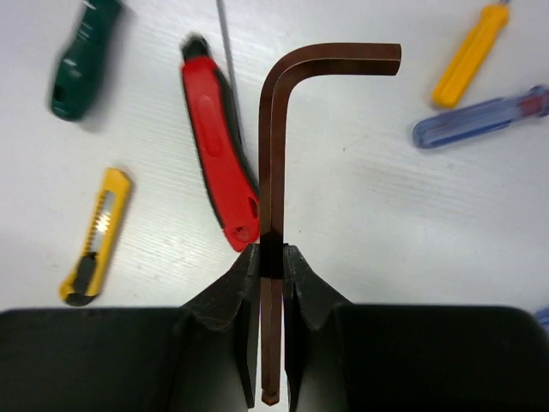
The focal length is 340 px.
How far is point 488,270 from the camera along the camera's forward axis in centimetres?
24.0

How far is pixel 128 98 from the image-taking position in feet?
0.855

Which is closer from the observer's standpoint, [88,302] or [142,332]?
[142,332]

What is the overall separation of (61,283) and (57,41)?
20.1 cm

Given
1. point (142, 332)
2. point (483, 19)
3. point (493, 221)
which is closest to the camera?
point (142, 332)

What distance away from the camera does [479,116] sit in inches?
8.48

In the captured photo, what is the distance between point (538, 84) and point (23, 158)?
39.1 cm

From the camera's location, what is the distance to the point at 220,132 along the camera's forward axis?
0.235 m

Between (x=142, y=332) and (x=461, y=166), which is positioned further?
(x=461, y=166)

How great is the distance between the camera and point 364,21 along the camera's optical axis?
0.229 meters

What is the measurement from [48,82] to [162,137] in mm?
106

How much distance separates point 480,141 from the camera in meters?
0.229

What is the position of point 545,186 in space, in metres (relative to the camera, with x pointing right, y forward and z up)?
(0.186, 0.227, 0.012)

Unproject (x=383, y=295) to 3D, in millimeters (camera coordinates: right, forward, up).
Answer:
(85, 254, -69)

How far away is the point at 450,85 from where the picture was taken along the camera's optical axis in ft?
0.700

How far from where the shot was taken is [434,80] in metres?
0.228

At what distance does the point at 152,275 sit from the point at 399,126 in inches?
8.83

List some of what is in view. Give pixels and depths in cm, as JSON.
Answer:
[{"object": "orange screwdriver", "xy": [467, 56], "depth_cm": 21.1}, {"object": "red utility knife", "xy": [219, 172], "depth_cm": 23.8}, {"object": "dark brown L-shaped hex key", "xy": [273, 163], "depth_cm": 12.1}]
